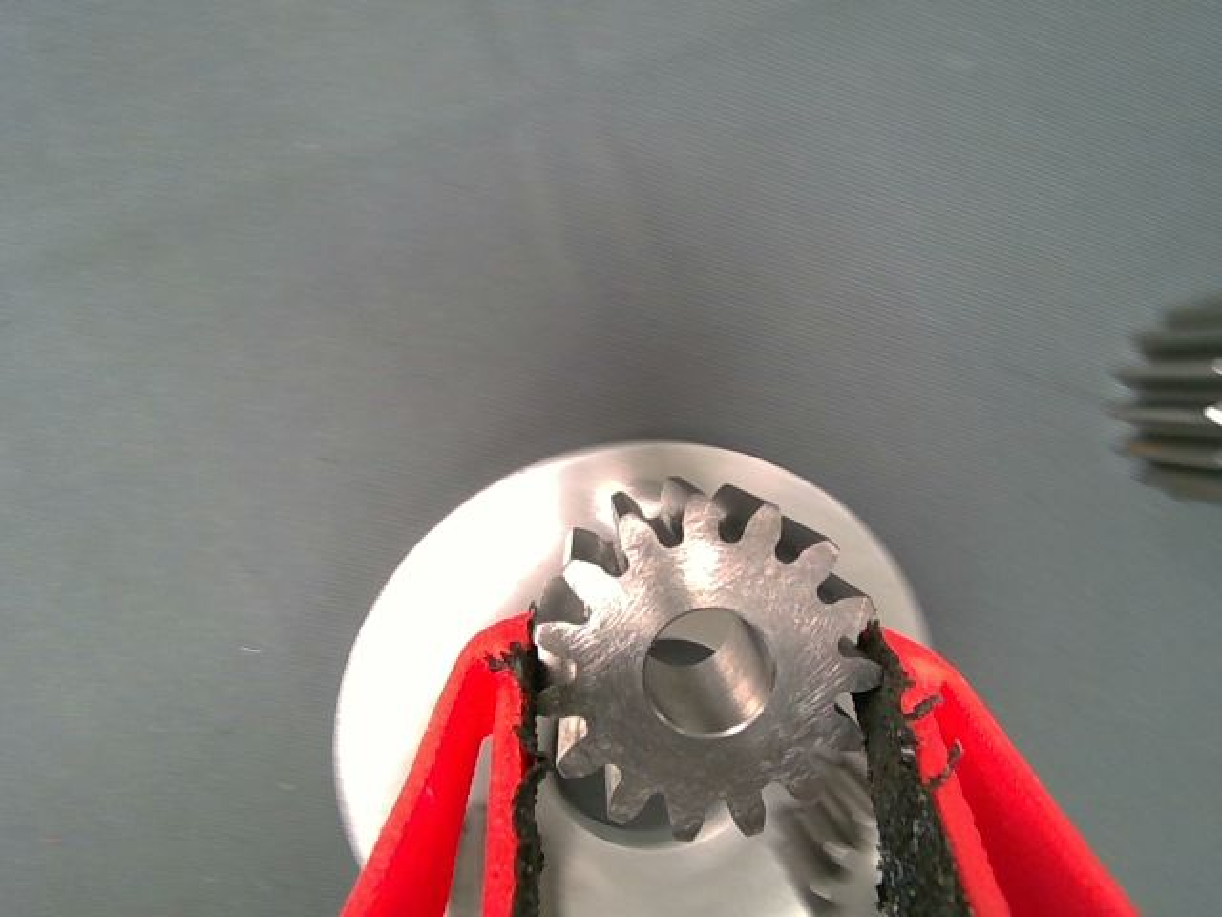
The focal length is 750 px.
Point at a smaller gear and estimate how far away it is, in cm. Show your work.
Position in the image: (707, 665)
Endpoints: (692, 486), (719, 800)
Apparent span = sqrt((719 - 692)**2 + (800 - 486)**2) = 315 px
True span ~ 3.8 cm
Depth = focal length * true span / apparent span = 750 * 3.8 / 315 = 9.0 cm
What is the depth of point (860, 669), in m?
0.088
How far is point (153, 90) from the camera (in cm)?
14.7
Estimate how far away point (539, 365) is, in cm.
16.6
